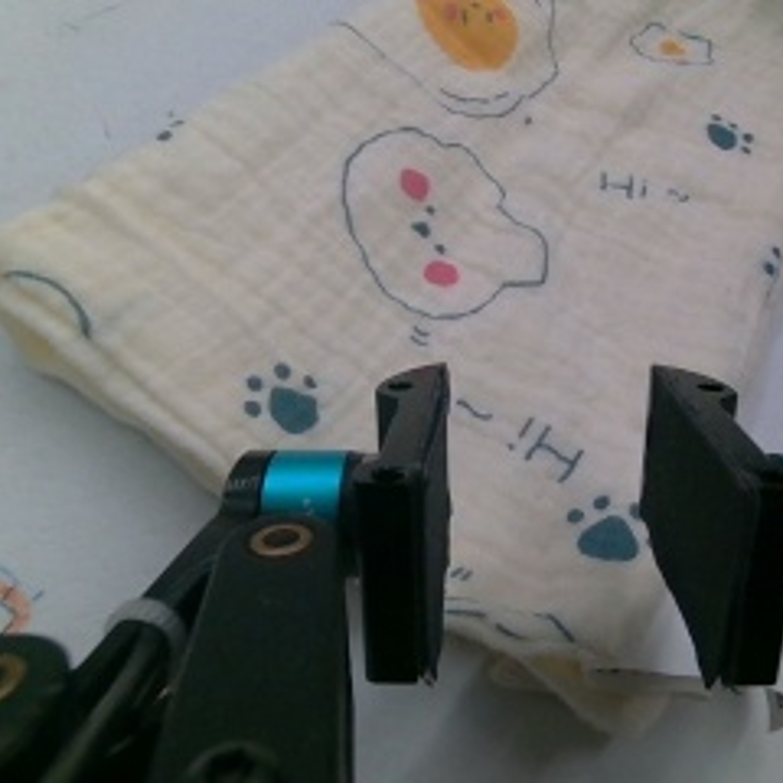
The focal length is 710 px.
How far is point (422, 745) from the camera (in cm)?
11.5
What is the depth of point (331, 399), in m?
0.14
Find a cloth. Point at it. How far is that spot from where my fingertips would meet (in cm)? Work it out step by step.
Where the fingertips would meet: at (540, 438), depth ≈ 11.4 cm
Cloth: at (474, 246), depth ≈ 18.0 cm
Forward = object depth - fingertip depth = 18.0 - 11.4 = 6.6 cm
Right of the fingertips ≈ -1.1 cm
Down from the fingertips ≈ -4.4 cm
Straight-line distance = sqrt(forward^2 + right^2 + down^2) = sqrt(6.6^2 + (-1.1)^2 + (-4.4)^2) = 8.0 cm
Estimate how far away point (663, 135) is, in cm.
22.2
